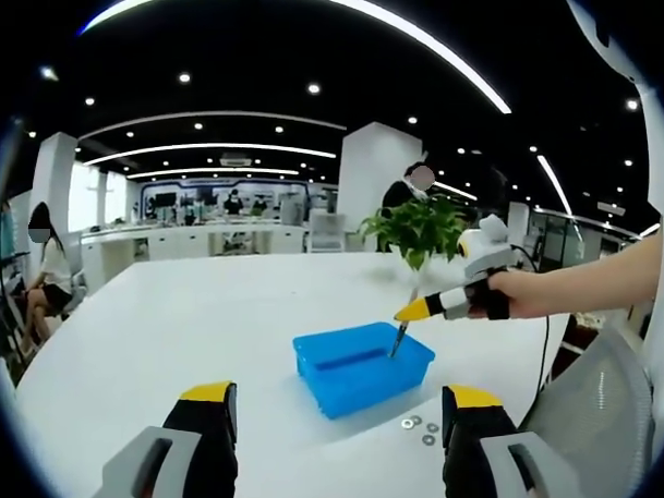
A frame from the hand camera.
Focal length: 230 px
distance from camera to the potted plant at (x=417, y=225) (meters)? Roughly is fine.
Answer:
Depth: 0.71 meters.
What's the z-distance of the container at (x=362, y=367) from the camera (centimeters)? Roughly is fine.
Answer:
Roughly 31 centimeters.
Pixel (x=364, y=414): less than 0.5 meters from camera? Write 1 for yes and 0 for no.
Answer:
1
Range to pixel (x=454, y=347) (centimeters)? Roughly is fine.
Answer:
About 37 centimeters.
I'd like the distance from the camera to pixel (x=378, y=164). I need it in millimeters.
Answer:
It's roughly 3152 millimeters from the lens.
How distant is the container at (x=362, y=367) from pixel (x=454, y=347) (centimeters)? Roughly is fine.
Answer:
They're about 20 centimeters apart.
